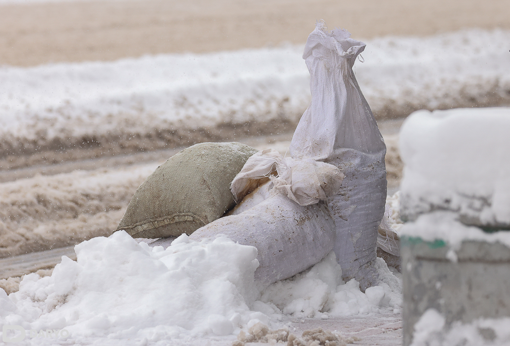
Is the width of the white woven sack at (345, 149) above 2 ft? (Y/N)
N

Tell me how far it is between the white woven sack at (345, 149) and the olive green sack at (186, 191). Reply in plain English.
The 3D distance between the white woven sack at (345, 149) and the olive green sack at (186, 191) comes to 1.8 ft.

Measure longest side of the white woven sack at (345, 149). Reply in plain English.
In real life, the white woven sack at (345, 149) is about 2.7 ft long.

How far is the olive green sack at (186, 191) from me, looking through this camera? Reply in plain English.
In this image, the depth of the olive green sack at (186, 191) is roughly 8.7 ft.

